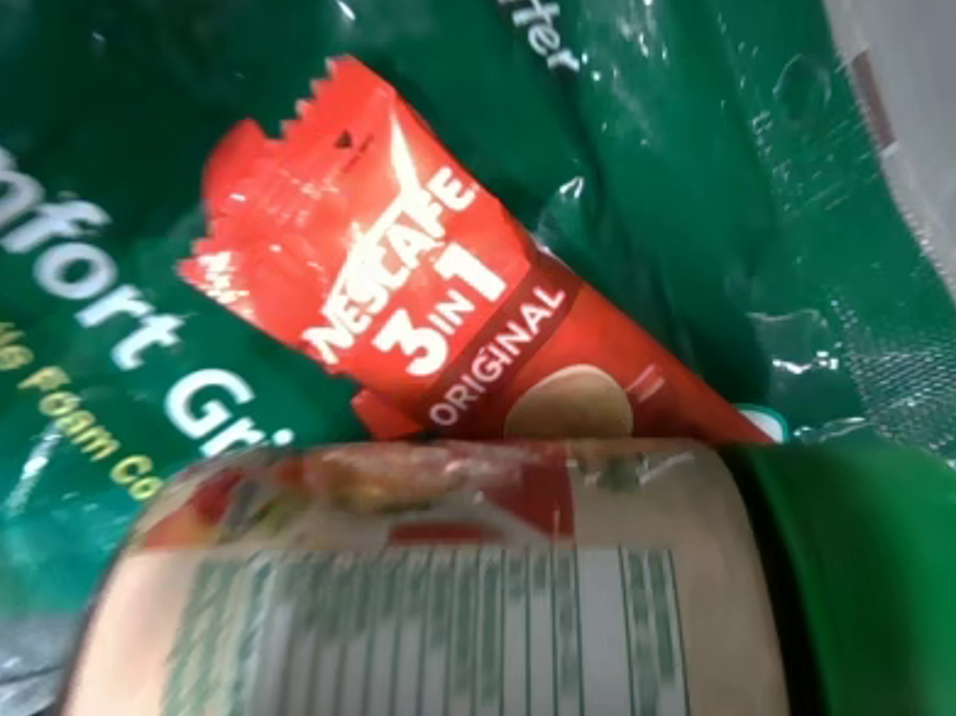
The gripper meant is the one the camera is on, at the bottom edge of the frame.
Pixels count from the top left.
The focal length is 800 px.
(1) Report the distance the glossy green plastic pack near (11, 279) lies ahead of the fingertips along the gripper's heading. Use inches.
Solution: Approximately 0.6 in.
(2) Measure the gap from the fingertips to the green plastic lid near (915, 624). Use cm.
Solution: Estimated at 4.3 cm.
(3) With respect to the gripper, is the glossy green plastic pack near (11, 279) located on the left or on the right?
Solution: Left, that's it.
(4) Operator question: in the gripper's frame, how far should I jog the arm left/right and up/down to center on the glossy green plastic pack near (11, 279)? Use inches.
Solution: It's 2.6 in left and 1.8 in up in the gripper's frame.
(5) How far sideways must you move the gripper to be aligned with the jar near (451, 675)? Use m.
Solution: Just about 0.010 m left.
